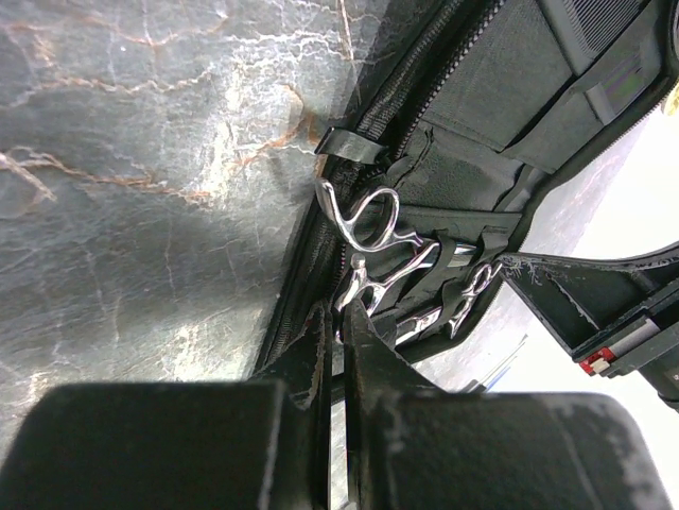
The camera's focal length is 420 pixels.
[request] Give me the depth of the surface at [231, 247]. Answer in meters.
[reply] 0.113 m
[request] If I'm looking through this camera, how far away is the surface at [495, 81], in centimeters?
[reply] 14.2 cm
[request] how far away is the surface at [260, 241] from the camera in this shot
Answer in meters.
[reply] 0.120 m
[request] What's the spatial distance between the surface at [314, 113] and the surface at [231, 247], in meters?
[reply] 0.042 m
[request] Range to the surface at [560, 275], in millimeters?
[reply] 272 mm
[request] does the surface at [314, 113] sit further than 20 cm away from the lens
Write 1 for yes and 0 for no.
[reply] 0
